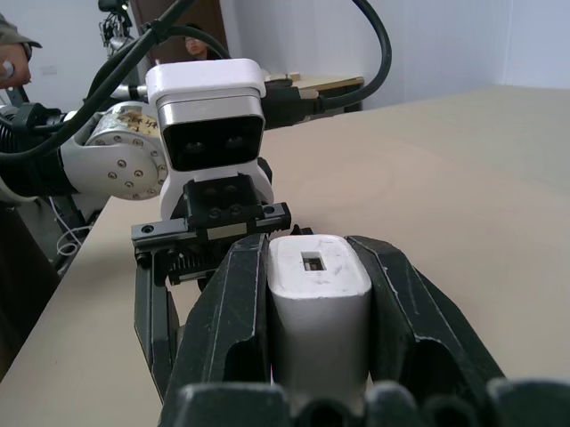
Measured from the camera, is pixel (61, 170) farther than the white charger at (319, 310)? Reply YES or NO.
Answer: YES
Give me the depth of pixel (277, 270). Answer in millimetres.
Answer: 77 millimetres
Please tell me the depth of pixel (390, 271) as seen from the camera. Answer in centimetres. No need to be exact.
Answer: 7 centimetres
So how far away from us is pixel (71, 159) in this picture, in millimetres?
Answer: 227 millimetres
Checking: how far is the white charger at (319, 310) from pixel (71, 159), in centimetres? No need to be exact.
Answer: 22 centimetres
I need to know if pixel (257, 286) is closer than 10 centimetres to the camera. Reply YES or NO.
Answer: YES
